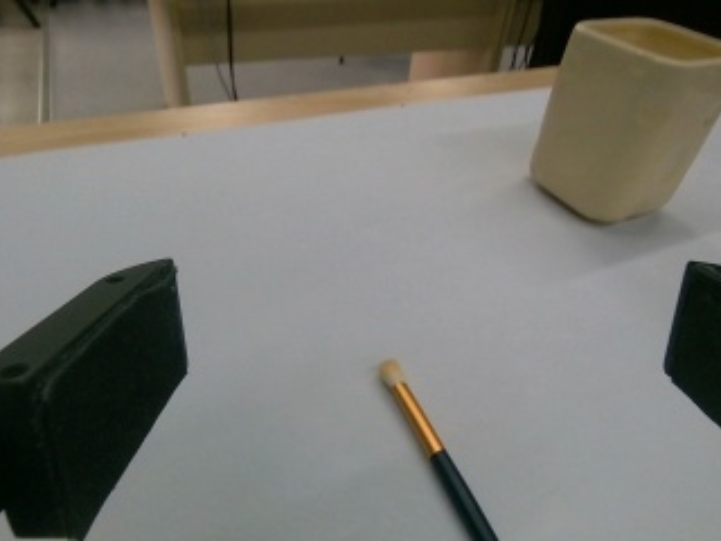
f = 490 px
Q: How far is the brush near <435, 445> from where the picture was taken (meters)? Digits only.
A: 0.194
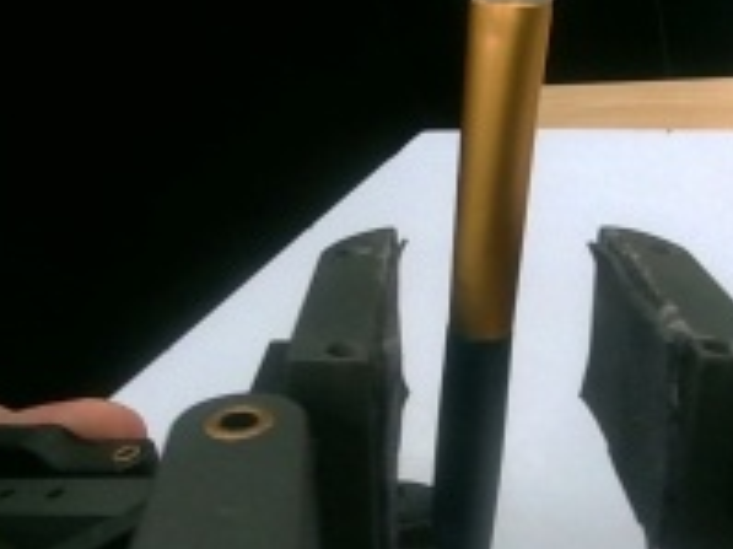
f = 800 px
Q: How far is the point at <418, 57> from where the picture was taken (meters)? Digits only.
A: 1.477
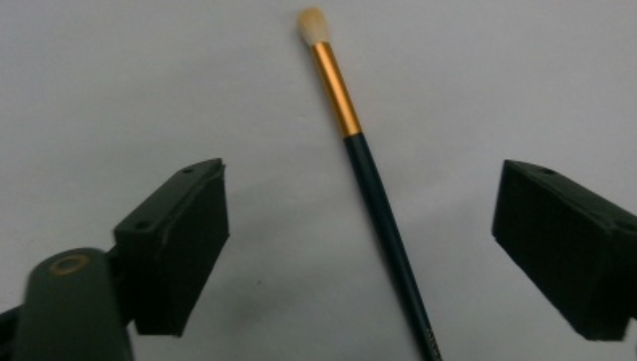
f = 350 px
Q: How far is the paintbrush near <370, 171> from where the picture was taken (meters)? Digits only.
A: 0.126
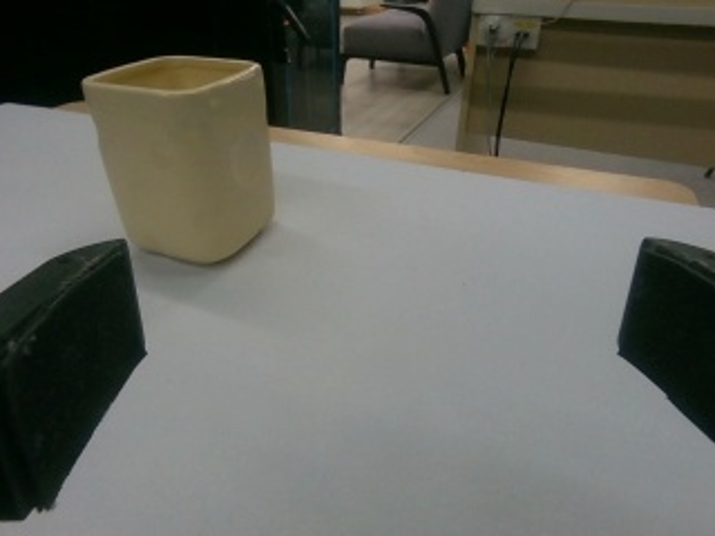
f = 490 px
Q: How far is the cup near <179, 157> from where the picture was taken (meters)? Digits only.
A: 0.265
